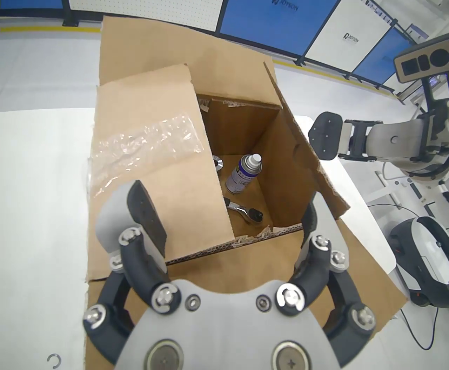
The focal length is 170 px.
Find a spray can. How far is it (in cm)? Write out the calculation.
Location: (248, 167)
Opposite edges: (236, 165), (251, 180)
Span in pixels = √((251 - 236)² + (180 - 165)²) = 21 px
Physical span ≈ 3.9 cm
Depth = focal length × physical span / span in pixels = 170 × 3.9 / 21 = 31.6 cm
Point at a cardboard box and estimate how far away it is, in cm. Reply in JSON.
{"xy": [247, 116], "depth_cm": 31.7}
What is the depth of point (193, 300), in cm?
6.1
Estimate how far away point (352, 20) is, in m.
2.180
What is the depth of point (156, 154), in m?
0.180
